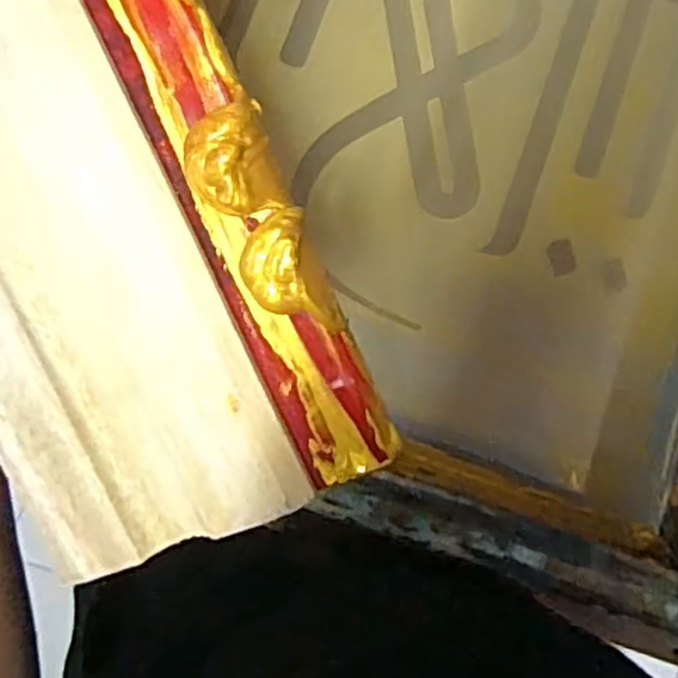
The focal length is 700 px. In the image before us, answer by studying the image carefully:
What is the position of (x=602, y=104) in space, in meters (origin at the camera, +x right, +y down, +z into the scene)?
(0.160, -0.142, 0.400)

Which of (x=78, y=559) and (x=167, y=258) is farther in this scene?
(x=78, y=559)

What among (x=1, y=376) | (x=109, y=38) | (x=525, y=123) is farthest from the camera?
(x=525, y=123)

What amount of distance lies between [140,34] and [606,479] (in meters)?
0.364

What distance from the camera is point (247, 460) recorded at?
0.702ft

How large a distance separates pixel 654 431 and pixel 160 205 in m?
0.347

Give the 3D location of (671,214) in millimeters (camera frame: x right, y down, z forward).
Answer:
(200, -76, 411)

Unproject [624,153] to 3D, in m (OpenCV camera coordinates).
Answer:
(0.173, -0.112, 0.405)

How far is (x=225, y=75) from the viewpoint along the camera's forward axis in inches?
6.94

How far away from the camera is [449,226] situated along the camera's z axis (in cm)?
40.7

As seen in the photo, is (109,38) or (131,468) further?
(131,468)

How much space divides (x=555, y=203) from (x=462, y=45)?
0.110m

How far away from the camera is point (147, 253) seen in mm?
196

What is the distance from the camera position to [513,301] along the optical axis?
41.9 cm

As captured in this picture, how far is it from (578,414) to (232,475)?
0.272m

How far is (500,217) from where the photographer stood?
40.8 centimetres

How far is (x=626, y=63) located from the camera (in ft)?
1.299

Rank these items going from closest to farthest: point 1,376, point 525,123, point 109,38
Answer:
point 109,38 < point 1,376 < point 525,123

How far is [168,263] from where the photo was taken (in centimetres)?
19.6

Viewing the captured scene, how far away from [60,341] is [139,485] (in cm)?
5.0

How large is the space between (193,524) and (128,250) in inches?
3.34

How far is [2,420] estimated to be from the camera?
8.83 inches

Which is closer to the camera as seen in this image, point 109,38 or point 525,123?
point 109,38
